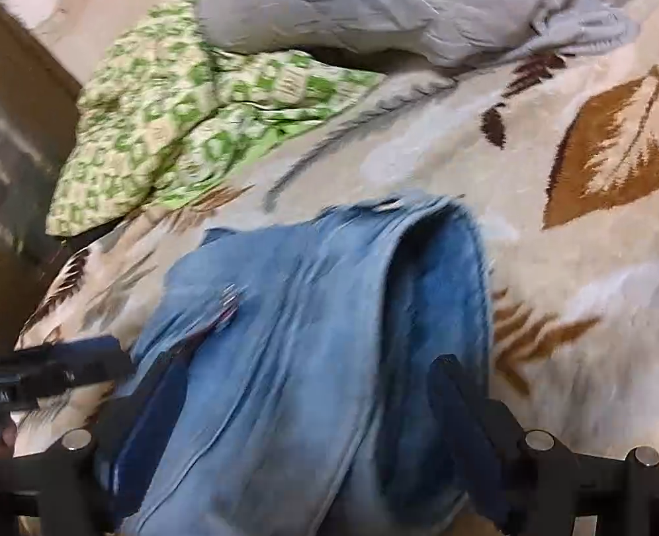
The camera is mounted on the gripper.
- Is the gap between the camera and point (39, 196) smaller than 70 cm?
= no
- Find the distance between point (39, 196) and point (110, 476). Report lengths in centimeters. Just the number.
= 124.6
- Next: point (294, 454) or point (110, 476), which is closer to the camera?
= point (110, 476)
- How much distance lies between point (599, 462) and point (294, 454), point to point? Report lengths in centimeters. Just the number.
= 11.3
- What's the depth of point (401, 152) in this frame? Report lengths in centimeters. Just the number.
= 32.6
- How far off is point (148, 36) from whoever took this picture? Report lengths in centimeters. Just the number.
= 58.2
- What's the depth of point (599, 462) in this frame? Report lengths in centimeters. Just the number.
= 6.7
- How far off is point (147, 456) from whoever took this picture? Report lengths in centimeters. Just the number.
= 8.1
